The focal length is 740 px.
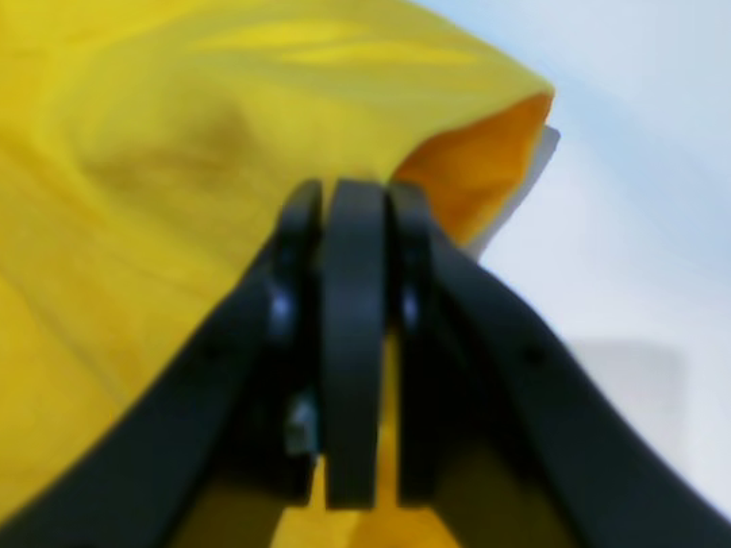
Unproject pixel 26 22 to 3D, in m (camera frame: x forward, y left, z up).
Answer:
(0.212, 0.096, 0.071)

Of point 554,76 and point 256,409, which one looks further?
point 554,76

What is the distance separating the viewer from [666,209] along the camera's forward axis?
189mm

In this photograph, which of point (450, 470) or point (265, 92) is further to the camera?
point (265, 92)

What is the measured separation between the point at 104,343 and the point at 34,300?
27mm

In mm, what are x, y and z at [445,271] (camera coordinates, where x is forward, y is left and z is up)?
(95, -10, 0)

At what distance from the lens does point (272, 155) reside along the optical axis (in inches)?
7.42

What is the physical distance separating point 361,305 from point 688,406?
132 millimetres

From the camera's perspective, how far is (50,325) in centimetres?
20.8

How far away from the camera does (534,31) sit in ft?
0.641

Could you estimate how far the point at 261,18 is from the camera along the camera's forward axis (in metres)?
0.195

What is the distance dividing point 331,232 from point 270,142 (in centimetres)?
9.7

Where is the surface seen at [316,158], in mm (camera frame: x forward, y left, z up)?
(183, 12, 28)

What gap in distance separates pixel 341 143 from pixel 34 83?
95 mm

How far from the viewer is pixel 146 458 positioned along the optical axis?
0.069 meters

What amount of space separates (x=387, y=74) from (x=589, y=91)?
0.175 ft

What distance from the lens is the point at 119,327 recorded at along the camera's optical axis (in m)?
0.199

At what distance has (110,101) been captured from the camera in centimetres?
20.3

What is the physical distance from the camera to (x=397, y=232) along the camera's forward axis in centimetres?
10.2

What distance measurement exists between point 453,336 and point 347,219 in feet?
0.072
